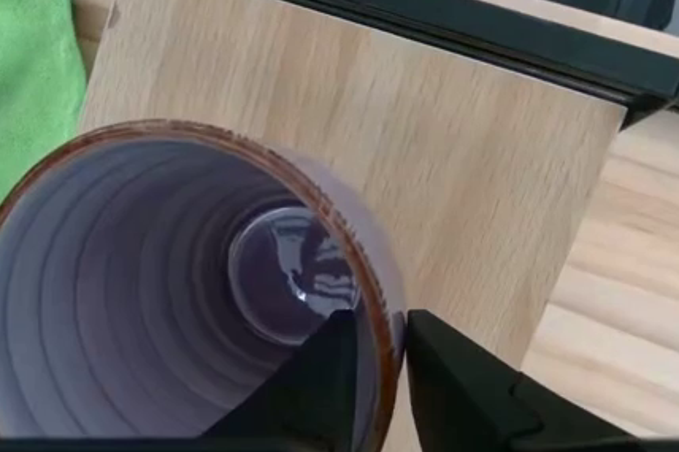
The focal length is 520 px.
Operator: In the unaltered camera image, is the cup at x=181, y=243 to the left or right of the gripper?
Robot: Left
Operator: If a tool sits on the left side of the cup at x=181, y=243 in the camera's view and pushes it sideways, will the cup at x=181, y=243 move away from the gripper?
Robot: No
